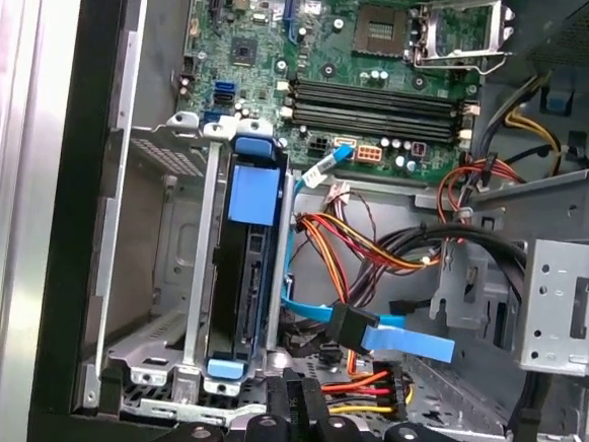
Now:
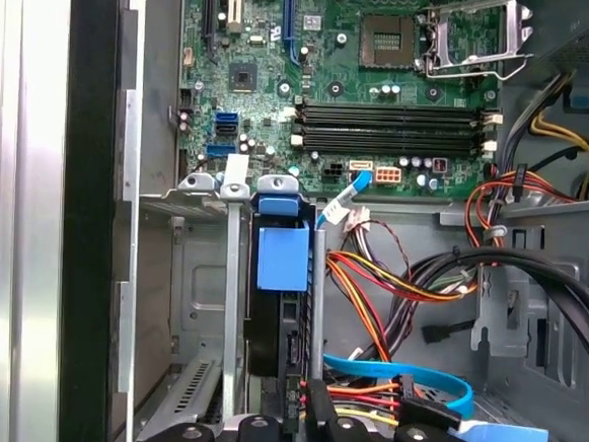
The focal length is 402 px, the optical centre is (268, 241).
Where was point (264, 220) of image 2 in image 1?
[240, 160]
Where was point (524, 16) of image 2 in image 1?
[507, 17]
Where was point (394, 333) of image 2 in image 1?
[359, 292]
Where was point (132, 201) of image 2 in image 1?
[124, 128]
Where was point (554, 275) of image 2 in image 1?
[505, 248]
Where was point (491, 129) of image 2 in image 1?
[469, 119]
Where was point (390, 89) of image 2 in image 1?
[379, 75]
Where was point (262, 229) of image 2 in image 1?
[237, 167]
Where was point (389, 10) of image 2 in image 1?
[385, 2]
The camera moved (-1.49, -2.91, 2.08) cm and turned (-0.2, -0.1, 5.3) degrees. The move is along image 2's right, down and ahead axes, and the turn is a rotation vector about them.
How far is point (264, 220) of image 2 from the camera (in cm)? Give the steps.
Same point in image 1: (240, 160)
Lens distortion: small
With the camera's turn undone = (240, 160) rotated by (0.2, 0.1, -5.3) degrees = (233, 161)
Parallax in y = 161 - 220 = -59 px
Pixels from centre = 161 - 241 = -80 px
Depth = (focal length * move down - pixels from centre * move ahead) / parallax = (402 * (-2.91) - (-80) * 2.08) / (-59) = (-1169.82 - (-166.4)) / (-59) = -1003.42 / (-59) = 17.0 cm
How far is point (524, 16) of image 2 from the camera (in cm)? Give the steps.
Same point in image 1: (507, 17)
Lens distortion: small
With the camera's turn undone = (507, 17) rotated by (0.2, 0.1, -5.3) degrees = (487, -6)
Parallax in x = 487 - 524 = -37 px
Pixels from centre = 487 - 268 = 219 px
Depth = (focal length * move right - pixels from centre * move ahead) / parallax = (402 * (-1.49) - 219 * 2.08) / (-37) = (-598.98 - 455.52) / (-37) = -1054.5 / (-37) = 28.5 cm
